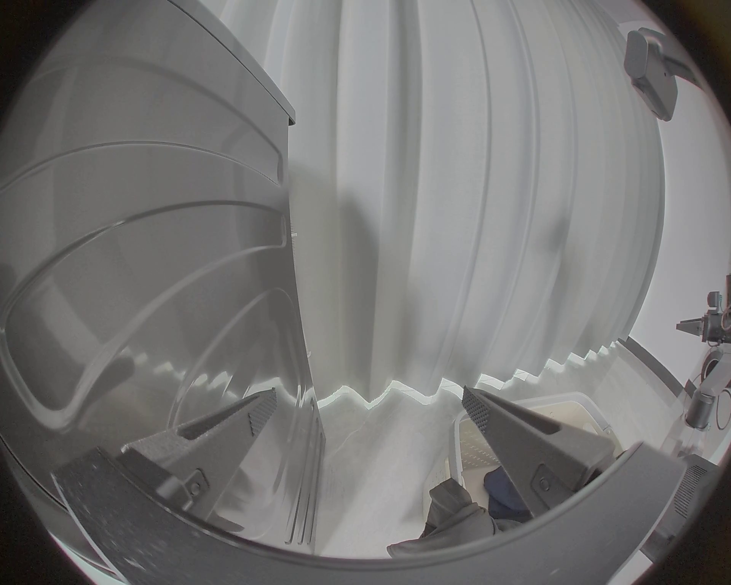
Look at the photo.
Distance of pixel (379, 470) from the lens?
Roughly 46.3 cm.
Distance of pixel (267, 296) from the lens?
Roughly 21.9 cm.
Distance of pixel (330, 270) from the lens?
Roughly 50.6 cm.
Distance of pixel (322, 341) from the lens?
Roughly 56.1 cm.
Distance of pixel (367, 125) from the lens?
Roughly 35.1 cm.
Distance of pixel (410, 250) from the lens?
Roughly 53.5 cm.
